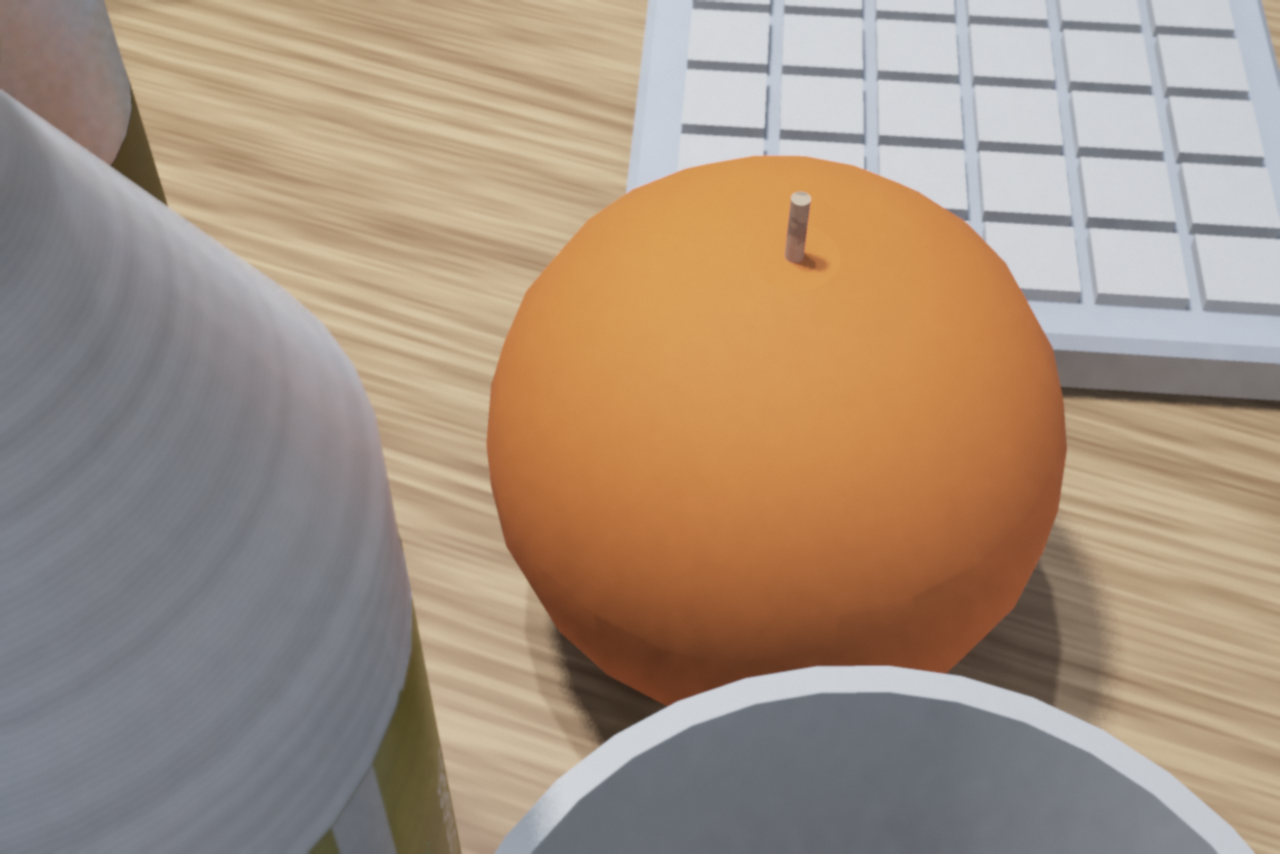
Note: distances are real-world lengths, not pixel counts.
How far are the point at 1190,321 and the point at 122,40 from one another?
230mm

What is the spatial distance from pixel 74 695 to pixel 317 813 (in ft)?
0.091

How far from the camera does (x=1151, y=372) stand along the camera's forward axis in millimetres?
288

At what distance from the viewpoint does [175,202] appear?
32.3cm

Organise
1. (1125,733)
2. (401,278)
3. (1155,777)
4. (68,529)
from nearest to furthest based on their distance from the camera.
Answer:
1. (68,529)
2. (1155,777)
3. (1125,733)
4. (401,278)

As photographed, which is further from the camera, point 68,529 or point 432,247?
point 432,247

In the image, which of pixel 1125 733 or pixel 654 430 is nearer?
pixel 654 430

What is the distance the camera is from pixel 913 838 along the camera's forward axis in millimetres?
181

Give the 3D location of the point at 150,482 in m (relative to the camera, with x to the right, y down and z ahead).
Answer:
(-0.031, 0.004, 0.103)

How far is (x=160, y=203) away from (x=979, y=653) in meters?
0.176

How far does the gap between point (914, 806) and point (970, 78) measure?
0.190 m

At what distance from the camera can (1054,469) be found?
0.716ft

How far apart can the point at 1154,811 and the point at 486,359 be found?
6.61 inches

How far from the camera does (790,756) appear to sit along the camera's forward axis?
0.171 m

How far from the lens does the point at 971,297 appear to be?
0.212m

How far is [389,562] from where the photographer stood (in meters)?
0.126

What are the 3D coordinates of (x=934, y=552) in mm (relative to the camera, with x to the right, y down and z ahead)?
(37, 16, 204)

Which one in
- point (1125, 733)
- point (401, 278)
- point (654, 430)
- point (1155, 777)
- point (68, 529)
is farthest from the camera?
point (401, 278)

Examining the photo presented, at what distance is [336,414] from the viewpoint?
0.123 m

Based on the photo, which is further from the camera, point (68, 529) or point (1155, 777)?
point (1155, 777)

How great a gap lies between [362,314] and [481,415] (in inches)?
1.33

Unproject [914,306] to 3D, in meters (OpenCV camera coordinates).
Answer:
(0.035, -0.015, 0.206)

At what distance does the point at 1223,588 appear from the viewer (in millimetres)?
269
